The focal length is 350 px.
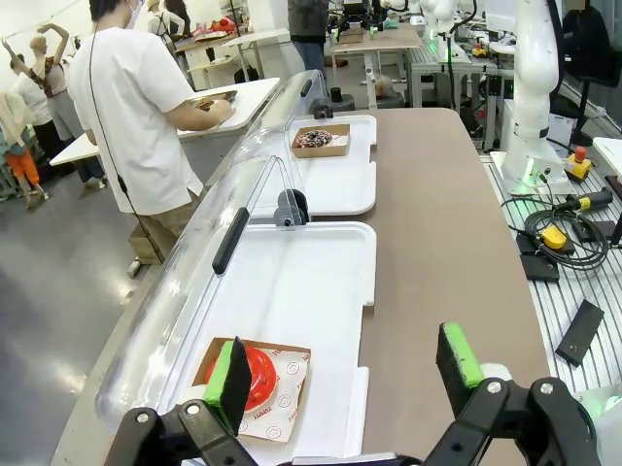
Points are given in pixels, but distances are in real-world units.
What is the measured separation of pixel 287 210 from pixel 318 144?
306mm

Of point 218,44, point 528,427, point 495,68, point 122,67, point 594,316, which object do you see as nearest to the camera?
point 528,427

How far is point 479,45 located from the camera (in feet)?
7.27

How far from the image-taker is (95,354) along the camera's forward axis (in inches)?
59.81

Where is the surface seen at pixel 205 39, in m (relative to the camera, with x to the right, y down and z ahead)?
(-1.102, -2.111, 3.221)

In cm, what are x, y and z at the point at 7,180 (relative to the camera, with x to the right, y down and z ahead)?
(-370.6, -71.2, 313.5)

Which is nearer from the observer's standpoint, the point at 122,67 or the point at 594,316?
the point at 594,316

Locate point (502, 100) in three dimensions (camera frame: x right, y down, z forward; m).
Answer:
(1.445, -1.028, 2.218)

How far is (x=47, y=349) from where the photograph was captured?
1.56m

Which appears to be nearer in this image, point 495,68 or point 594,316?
point 594,316

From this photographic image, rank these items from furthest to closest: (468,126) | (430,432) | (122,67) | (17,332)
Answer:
(468,126), (17,332), (122,67), (430,432)

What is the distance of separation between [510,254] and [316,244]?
13.43 inches

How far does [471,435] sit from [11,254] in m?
3.58

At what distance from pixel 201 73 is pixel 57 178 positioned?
7.015 feet

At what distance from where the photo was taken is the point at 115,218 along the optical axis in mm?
2480

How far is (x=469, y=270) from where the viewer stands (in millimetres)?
527

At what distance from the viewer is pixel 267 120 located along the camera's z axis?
2.123 ft

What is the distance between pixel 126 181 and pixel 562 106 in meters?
2.54

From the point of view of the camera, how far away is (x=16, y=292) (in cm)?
197.3

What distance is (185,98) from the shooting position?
33.30 inches

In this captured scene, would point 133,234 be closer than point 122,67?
No

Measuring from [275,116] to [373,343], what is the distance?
1.486 feet

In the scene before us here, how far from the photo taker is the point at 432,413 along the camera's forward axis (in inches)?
14.69
